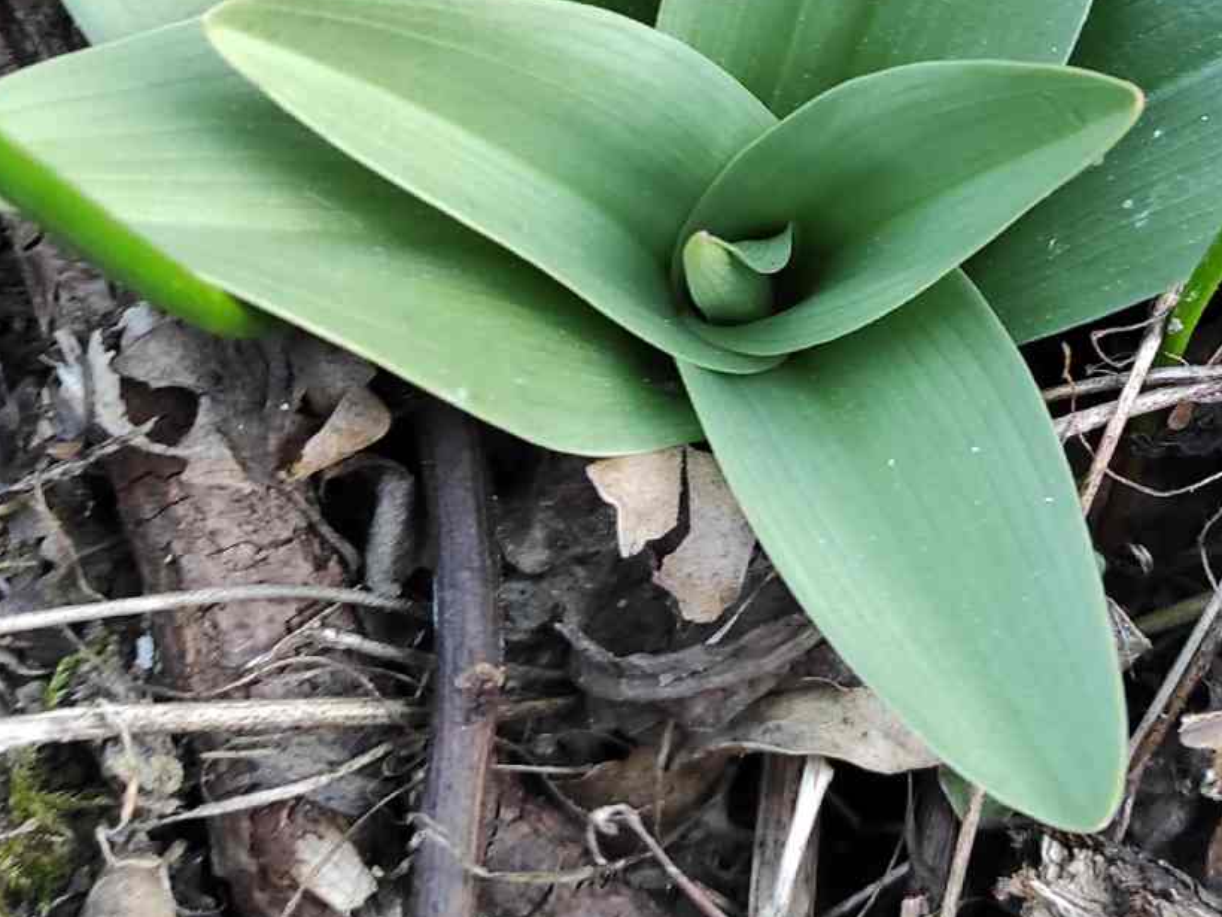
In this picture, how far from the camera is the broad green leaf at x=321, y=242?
0.214 metres
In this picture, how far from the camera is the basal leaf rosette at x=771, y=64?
0.243 metres
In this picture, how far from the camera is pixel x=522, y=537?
0.236 metres
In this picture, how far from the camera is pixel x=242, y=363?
0.233 metres
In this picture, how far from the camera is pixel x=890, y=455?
0.217 metres
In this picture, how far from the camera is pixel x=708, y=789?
0.242 metres
